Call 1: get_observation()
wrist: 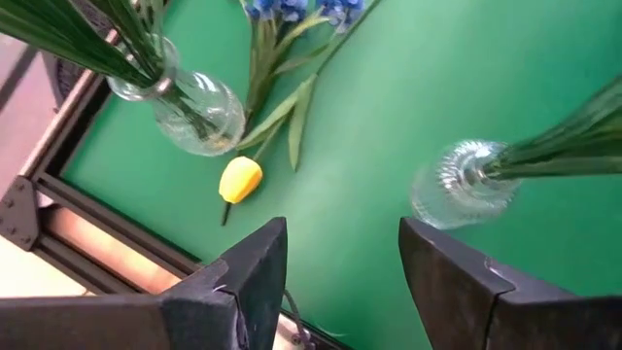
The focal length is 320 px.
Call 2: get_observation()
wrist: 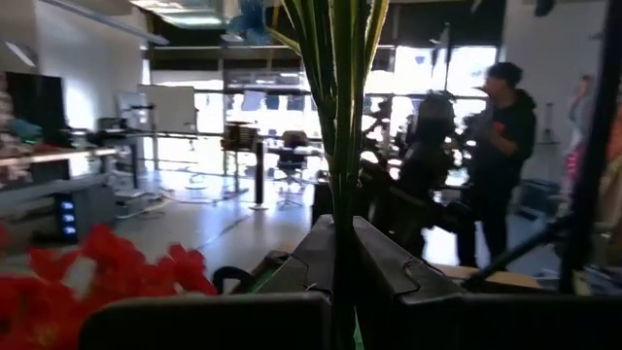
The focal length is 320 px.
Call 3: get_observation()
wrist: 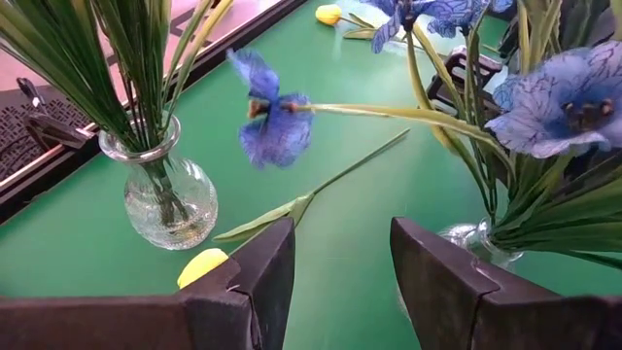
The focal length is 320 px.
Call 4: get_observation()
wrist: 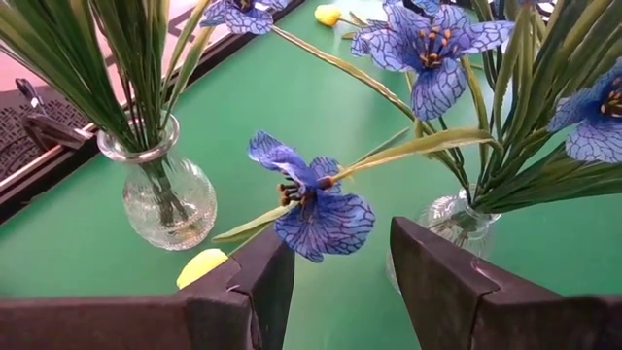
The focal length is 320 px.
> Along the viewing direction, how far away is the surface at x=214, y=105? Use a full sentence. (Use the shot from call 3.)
The z-distance from the camera to the surface at x=214, y=105 is 42.2 cm.
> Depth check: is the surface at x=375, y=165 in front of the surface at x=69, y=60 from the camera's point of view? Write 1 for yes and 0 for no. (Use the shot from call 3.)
0
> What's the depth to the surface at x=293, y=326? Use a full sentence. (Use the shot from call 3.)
Looking through the camera, the surface at x=293, y=326 is about 26.6 cm away.
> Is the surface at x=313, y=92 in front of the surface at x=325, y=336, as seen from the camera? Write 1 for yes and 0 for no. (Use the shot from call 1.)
0
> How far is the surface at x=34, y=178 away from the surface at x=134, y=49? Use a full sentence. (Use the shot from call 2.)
The real-world distance between the surface at x=34, y=178 and the surface at x=134, y=49 is approximately 246.3 cm.
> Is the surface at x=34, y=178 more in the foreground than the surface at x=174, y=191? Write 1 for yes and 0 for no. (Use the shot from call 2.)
1
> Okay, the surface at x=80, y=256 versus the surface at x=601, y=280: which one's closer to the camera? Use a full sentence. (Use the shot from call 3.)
For the surface at x=80, y=256 versus the surface at x=601, y=280, closer to the camera is the surface at x=80, y=256.
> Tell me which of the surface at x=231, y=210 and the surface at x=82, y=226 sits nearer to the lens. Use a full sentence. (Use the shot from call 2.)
Comparing the surface at x=231, y=210 with the surface at x=82, y=226, the nearer to the camera is the surface at x=82, y=226.
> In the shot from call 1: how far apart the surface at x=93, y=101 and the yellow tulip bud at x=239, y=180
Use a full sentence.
Measured in 3D, the distance from the surface at x=93, y=101 to the yellow tulip bud at x=239, y=180 is 20.8 cm.
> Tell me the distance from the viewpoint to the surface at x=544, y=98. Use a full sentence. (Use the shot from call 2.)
The surface at x=544, y=98 lies at roughly 330.3 cm from the camera.
